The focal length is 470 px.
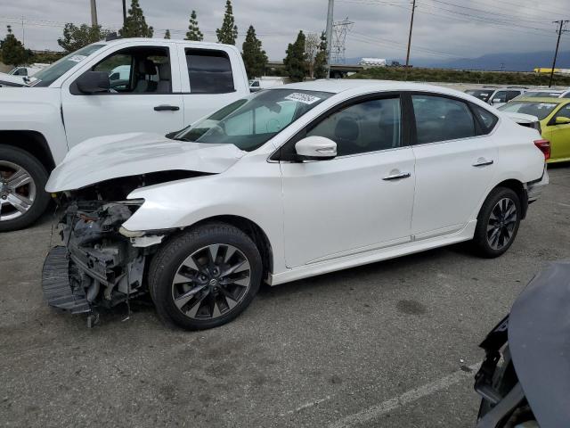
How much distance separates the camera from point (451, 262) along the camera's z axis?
4.69 m

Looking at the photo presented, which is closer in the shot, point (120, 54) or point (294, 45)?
point (120, 54)

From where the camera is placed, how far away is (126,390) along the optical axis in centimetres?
263

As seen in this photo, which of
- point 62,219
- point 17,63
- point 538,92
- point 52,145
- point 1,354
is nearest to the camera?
point 1,354

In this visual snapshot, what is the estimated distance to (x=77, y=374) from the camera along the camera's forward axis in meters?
2.75

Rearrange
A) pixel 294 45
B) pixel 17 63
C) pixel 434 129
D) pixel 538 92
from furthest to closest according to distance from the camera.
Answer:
1. pixel 294 45
2. pixel 17 63
3. pixel 538 92
4. pixel 434 129

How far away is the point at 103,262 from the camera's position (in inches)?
115

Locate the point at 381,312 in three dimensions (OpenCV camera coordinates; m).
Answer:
(0.74, 0.75, 3.62)

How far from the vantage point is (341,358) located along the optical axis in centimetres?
299

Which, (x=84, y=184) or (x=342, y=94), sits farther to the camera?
(x=342, y=94)

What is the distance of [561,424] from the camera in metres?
1.19

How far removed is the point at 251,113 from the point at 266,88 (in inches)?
22.6

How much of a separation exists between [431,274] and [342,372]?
1.88 m

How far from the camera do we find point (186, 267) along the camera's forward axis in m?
3.05

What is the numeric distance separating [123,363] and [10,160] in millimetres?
3156

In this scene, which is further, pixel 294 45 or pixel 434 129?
pixel 294 45

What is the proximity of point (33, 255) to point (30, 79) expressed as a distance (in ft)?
7.84

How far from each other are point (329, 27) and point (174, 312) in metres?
19.8

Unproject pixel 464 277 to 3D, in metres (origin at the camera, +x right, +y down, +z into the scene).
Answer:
(1.64, 0.58, 4.33)

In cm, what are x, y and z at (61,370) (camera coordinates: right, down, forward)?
(-131, 91, 278)

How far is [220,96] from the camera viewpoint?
612cm

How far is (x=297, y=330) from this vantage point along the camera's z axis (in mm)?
3326

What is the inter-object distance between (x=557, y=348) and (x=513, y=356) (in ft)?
0.40
